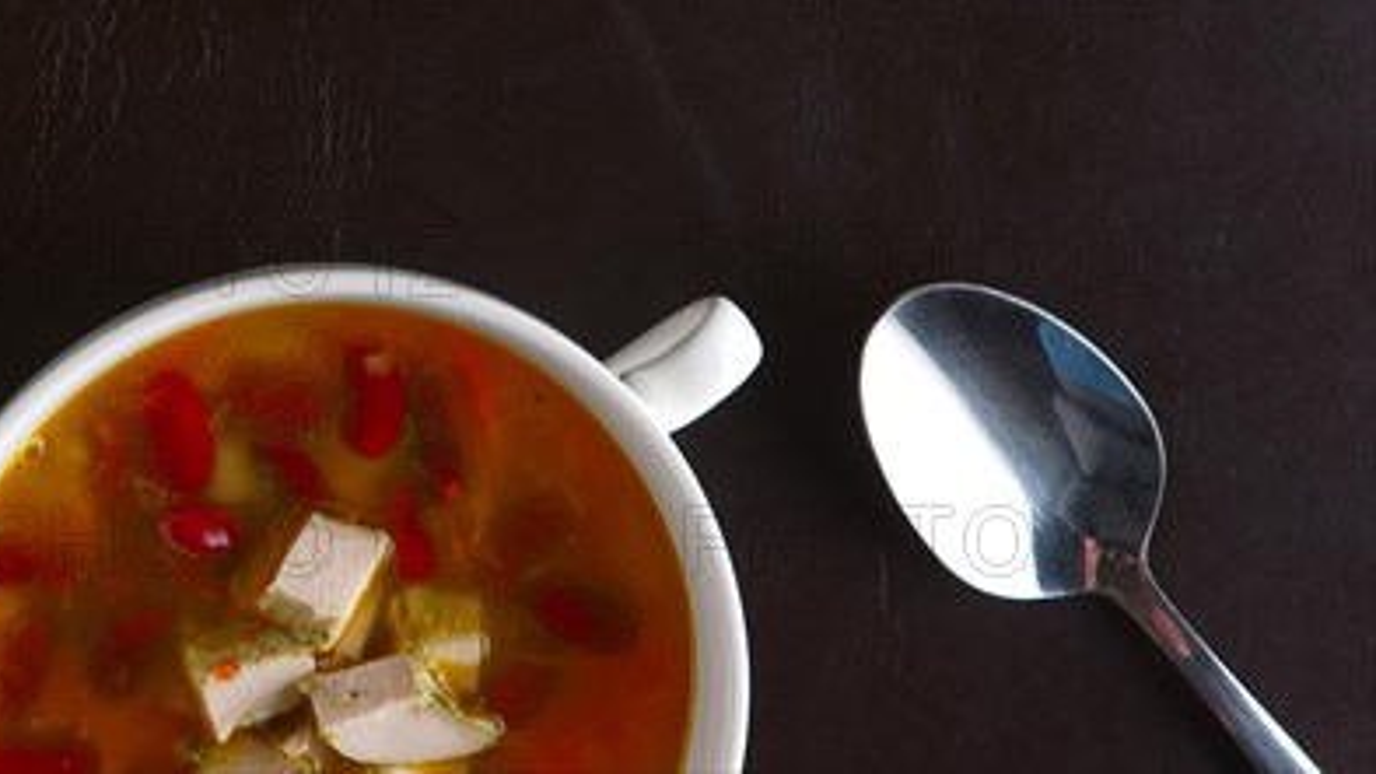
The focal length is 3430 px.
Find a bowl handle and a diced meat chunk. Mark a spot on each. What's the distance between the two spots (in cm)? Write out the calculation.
Bowl handle: at (688, 362), depth ≈ 51.8 cm
Diced meat chunk: at (323, 579), depth ≈ 51.5 cm
Offset across the image ≈ 6.4 cm
Depth offset = 51.8 - 51.5 = 0.3 cm
Straight-line distance = √(offset across the image² + depth offset²) = √(6.4² + 0.3²) = 6.4 cm
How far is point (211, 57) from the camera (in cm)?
56.5
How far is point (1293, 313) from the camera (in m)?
0.57
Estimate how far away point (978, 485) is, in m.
0.56
